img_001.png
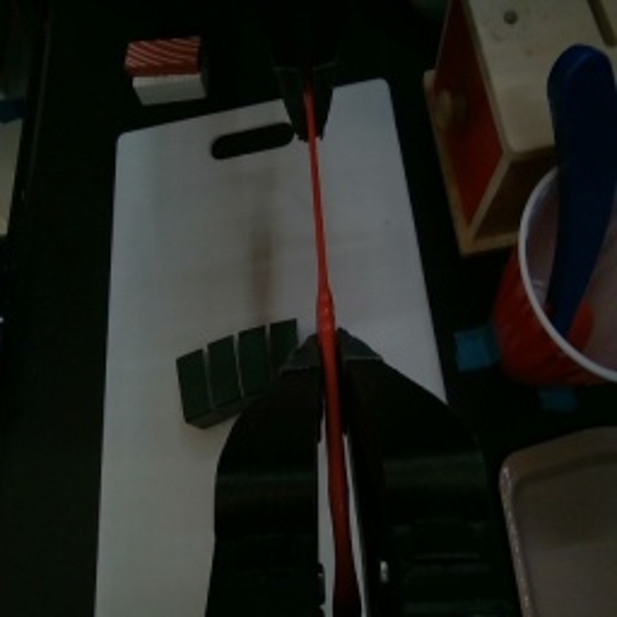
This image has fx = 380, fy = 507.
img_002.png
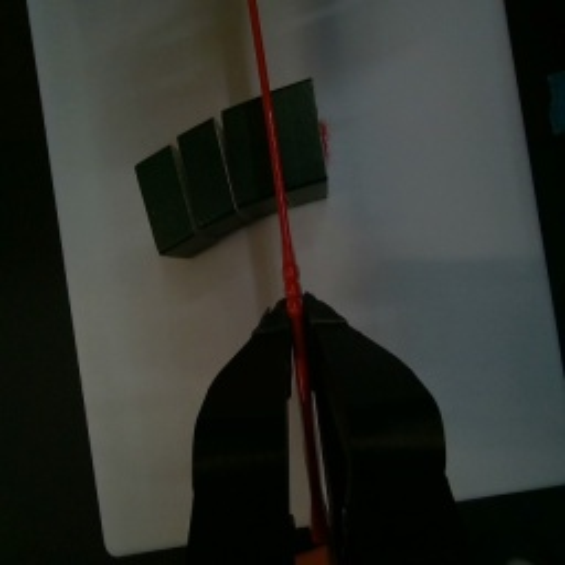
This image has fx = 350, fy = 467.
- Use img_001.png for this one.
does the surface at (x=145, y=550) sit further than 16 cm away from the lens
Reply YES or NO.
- YES.
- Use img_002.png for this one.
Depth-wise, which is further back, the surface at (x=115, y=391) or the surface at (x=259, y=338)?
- The surface at (x=115, y=391) is more distant.
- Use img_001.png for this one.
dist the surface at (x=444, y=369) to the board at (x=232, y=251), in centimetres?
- Straight line: 19.2 cm.
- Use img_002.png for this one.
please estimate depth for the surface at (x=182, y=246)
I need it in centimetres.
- Looks like 17.6 cm.
